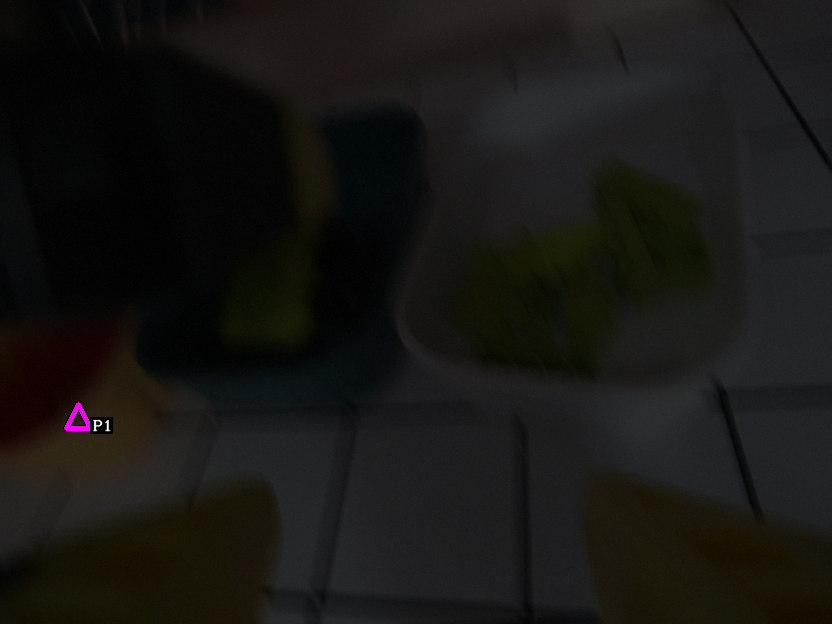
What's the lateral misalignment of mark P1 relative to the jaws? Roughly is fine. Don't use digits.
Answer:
Left by one hundred eighty-nine millimetres.
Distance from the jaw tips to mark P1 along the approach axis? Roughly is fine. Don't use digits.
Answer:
One hundred fifty-nine millimetres.
